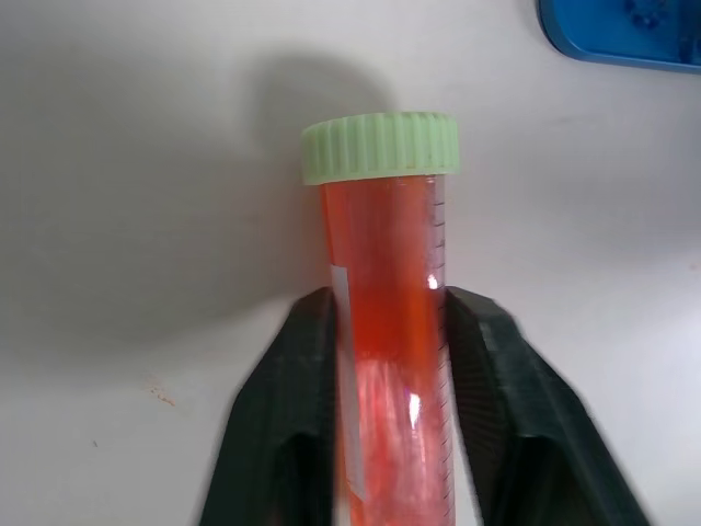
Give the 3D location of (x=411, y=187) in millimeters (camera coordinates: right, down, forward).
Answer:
(12, -15, 86)

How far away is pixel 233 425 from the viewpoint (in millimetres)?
62

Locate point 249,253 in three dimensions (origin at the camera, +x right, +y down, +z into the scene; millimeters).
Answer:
(-24, -3, 103)

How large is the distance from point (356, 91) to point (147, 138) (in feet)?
0.163

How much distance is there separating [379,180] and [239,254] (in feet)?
0.128

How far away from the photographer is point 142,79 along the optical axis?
0.297 feet

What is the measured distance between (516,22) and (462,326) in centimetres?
9.0

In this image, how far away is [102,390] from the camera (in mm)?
97

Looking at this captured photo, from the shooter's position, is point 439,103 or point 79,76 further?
point 439,103

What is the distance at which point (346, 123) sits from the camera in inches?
3.17

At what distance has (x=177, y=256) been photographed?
98mm

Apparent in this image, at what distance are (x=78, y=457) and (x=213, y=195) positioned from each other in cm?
6.7

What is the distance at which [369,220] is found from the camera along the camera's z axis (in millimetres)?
87

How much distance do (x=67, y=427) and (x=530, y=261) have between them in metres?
0.129

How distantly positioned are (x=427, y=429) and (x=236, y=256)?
59 mm

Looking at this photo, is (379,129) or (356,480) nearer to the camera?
(379,129)

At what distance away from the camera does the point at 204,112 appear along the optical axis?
9.5 cm

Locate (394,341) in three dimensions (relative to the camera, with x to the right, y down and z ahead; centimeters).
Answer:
(0.9, 1.6, 9.1)

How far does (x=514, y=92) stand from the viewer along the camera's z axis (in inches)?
4.81

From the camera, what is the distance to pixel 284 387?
2.60 inches
